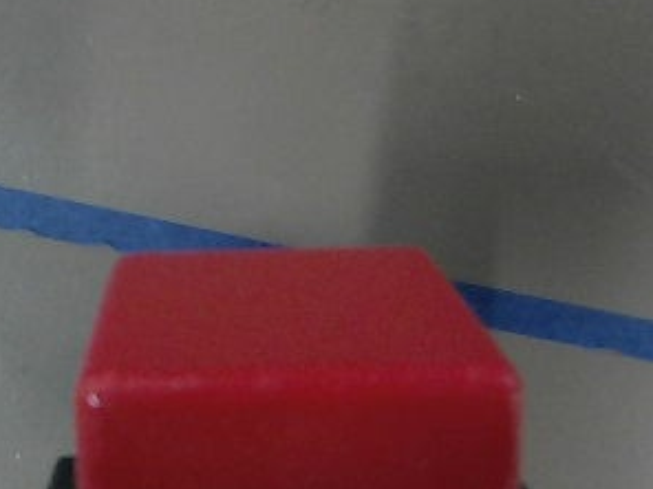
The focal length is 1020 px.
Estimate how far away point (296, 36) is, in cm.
23.5
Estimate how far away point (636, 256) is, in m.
0.243
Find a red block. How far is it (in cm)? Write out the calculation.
Location: (298, 415)
Endpoints: (78, 459), (515, 459)
Apparent size = 515 - 78 = 437 px
Physical size ≈ 5.4 cm
Depth = focal length · physical size / apparent size = 1020 · 5.4 / 437 = 12.6 cm
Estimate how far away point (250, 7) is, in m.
0.234
